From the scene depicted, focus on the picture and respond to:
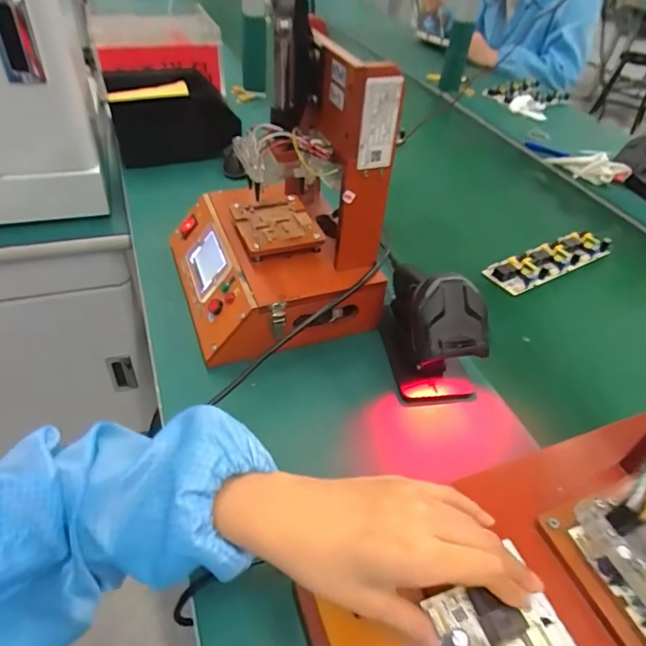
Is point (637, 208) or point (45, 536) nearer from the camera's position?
point (45, 536)

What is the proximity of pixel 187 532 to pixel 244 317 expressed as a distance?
25.9 centimetres

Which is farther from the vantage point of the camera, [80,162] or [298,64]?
[80,162]

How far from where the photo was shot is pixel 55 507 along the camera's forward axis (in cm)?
31.8

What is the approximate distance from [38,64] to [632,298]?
978mm

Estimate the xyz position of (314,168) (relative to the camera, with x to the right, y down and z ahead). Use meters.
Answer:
(-0.009, -0.161, 0.500)

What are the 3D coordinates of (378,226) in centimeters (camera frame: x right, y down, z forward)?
(6.1, -10.5, 52.5)

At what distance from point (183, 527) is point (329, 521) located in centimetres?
8.4

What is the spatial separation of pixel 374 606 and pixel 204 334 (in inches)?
13.74

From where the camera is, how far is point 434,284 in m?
0.456

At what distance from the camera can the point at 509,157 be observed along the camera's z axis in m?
1.015

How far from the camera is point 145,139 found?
2.756 ft

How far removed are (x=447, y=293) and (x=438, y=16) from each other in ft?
5.284

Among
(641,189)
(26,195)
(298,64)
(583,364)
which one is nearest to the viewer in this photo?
(298,64)

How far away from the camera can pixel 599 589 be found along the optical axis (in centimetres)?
28.6

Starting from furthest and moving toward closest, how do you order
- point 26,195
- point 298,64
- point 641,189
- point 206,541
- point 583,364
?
1. point 641,189
2. point 26,195
3. point 583,364
4. point 298,64
5. point 206,541

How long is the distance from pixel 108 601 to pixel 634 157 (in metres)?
1.411

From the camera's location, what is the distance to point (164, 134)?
0.817 metres

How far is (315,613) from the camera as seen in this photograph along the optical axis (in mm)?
324

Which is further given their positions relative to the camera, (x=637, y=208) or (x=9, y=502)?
(x=637, y=208)

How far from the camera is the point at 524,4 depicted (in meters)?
1.598

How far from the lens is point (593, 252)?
0.760m

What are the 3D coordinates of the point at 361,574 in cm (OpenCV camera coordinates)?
(2.1, 13.4, 25.0)
